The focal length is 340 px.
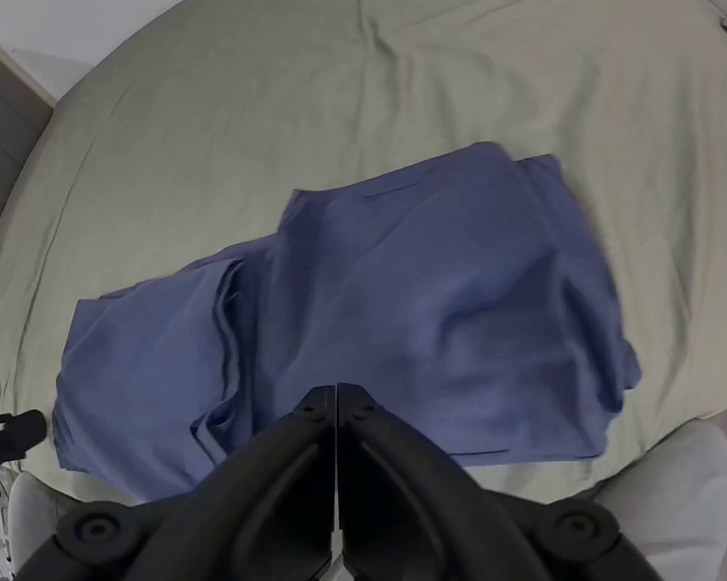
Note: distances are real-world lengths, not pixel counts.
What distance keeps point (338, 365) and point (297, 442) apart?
0.118 metres

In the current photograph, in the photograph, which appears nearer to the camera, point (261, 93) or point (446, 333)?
point (446, 333)

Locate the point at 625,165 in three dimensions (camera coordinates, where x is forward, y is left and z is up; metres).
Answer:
(0.191, -0.192, 0.082)

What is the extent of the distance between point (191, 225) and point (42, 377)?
27.8 centimetres

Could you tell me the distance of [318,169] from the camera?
25.7 centimetres

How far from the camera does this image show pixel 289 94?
0.303m

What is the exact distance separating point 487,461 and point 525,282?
99 mm

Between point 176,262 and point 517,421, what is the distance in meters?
0.278

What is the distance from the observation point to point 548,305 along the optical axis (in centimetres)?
17.3

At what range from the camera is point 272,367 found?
0.202 metres

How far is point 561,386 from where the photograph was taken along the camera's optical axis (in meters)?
0.162

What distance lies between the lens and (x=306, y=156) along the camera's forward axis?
0.265m

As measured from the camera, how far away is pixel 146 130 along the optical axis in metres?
0.375

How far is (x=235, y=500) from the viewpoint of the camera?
0.179ft

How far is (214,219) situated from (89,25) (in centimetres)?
109.7

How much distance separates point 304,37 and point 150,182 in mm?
259

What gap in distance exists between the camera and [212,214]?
27.4cm

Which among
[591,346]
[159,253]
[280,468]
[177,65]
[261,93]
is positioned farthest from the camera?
[177,65]

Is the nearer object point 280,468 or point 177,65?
point 280,468

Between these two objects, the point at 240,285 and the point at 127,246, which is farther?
the point at 127,246

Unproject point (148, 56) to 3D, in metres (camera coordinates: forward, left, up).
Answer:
(0.518, 0.457, 0.493)

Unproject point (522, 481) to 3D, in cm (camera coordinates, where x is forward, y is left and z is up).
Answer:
(15.8, -8.7, -10.4)

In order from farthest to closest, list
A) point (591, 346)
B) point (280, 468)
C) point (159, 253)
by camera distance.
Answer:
point (159, 253)
point (591, 346)
point (280, 468)
